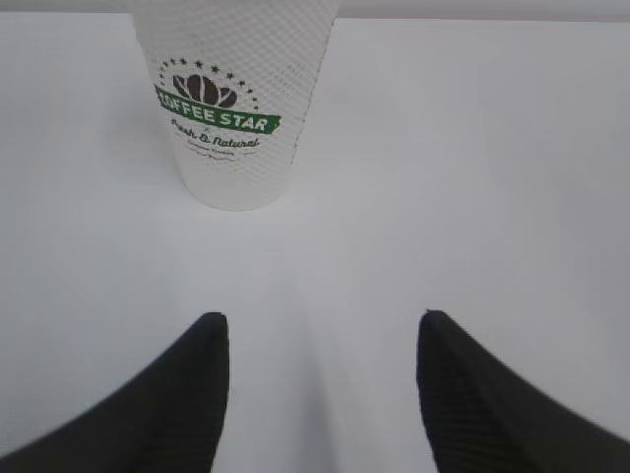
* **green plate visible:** no
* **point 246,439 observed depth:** 6.8 inches
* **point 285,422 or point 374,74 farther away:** point 374,74
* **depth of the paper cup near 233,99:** 7.5 inches
